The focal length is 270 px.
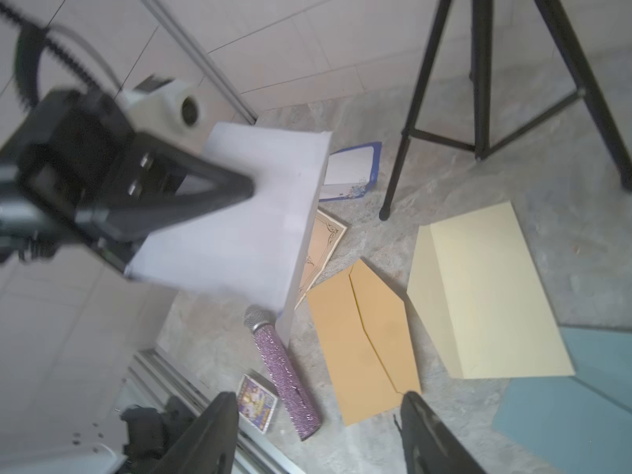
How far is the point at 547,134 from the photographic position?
411 mm

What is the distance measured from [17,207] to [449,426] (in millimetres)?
451

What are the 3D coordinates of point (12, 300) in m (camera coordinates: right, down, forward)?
(-0.614, 0.120, 0.527)

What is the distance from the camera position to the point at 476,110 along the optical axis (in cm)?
36.6

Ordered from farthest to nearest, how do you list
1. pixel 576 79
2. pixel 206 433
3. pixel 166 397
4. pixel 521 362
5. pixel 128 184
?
pixel 166 397 > pixel 521 362 > pixel 576 79 > pixel 128 184 > pixel 206 433

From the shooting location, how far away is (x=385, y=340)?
41.2 cm

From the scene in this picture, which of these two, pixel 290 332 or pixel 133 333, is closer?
pixel 290 332

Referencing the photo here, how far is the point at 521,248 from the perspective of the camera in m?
0.37

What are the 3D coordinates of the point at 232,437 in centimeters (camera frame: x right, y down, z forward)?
(-2.8, 6.4, 8.7)

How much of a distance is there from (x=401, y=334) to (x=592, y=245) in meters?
0.26

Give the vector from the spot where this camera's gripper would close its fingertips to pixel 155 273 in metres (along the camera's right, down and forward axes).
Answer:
(-0.095, -0.035, 0.063)

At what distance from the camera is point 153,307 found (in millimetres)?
735

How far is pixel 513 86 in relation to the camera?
0.47 m

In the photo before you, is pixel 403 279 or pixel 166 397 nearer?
pixel 403 279

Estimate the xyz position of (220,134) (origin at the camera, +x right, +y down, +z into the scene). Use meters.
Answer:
(-0.073, -0.072, 0.206)

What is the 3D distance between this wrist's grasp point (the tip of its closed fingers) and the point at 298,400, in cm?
37.4

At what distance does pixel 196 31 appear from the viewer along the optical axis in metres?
0.66

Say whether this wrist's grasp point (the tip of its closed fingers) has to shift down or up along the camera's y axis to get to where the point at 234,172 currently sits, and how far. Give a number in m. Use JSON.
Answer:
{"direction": "up", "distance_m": 0.093}

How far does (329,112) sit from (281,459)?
2.288 feet

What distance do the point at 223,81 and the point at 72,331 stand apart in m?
0.71

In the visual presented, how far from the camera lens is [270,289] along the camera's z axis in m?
0.15

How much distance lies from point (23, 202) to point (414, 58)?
60.7 centimetres

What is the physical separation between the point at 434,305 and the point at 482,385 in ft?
0.36

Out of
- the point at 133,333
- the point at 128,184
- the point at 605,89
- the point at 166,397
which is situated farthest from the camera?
the point at 133,333

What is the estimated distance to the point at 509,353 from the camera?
1.083 feet

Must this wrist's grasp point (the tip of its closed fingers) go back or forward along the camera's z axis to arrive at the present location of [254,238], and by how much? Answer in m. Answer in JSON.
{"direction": "forward", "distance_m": 0.070}

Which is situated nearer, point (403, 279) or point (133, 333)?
point (403, 279)
